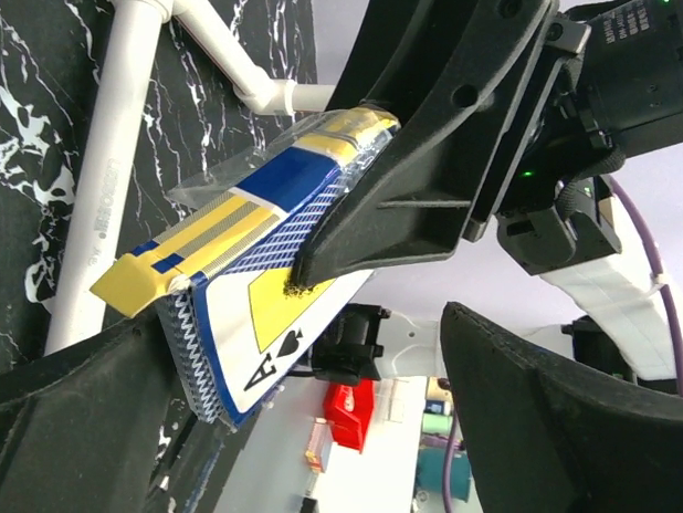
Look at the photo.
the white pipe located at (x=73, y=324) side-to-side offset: 13 centimeters to the left.
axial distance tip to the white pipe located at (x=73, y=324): 5 centimeters.
